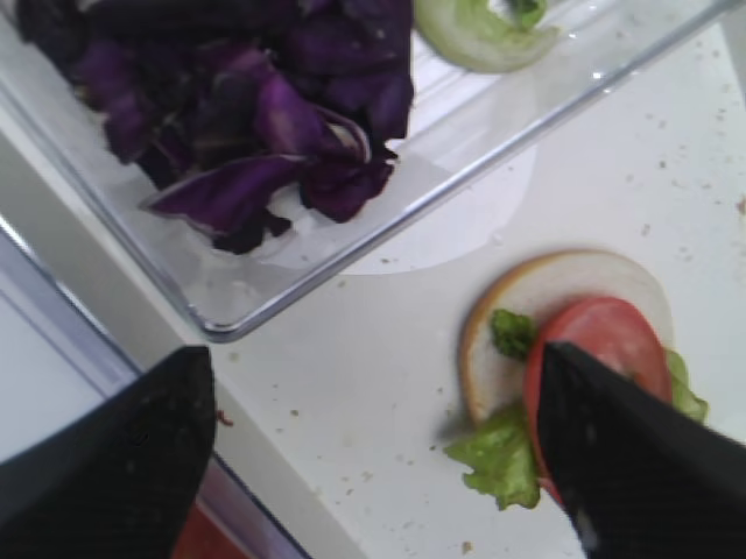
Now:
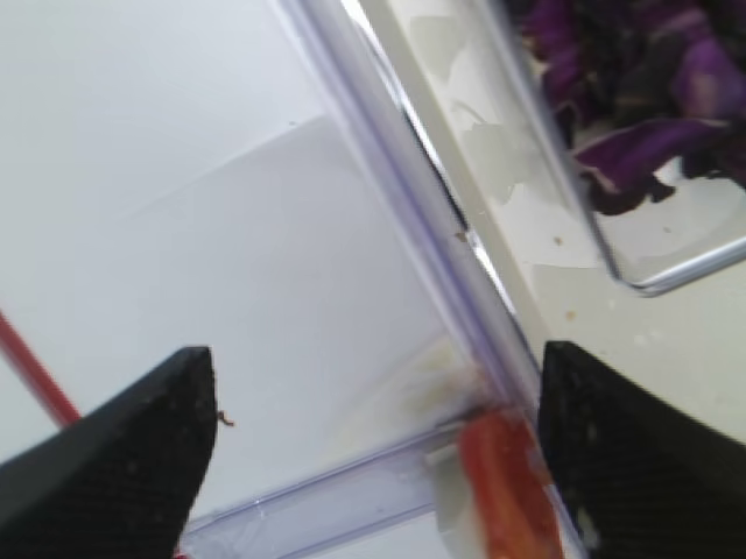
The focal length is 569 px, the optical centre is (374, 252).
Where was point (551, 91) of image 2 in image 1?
[119, 142]
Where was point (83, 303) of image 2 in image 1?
out of view
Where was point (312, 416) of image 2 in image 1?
out of view
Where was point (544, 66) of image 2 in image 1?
[104, 117]
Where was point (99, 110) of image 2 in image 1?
out of view
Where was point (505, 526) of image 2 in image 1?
out of view
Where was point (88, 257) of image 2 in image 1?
out of view
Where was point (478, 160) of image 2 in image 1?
[91, 214]
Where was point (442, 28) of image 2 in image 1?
[10, 79]
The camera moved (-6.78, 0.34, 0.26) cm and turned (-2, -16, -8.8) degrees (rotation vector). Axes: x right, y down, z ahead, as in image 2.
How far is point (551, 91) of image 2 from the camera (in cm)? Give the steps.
Match in image 1: (119, 142)
Lens distortion: small
Without the rotation = (119, 142) rotated by (2, 16, 8.8) degrees = (310, 107)
Shift in x = 310 - 551 = -241 px
Pixels from centre = 310 - 374 = -64 px
Depth = (focal length * move right - pixels from centre * move ahead) / shift = (569 * (-6.78) - (-64) * 0.26) / (-241) = (-3857.82 - (-16.64)) / (-241) = -3841.18 / (-241) = 15.9 cm
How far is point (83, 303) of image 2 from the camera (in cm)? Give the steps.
Match in image 1: out of view, so can't triangulate
Depth by eye ≈ 22.0 cm
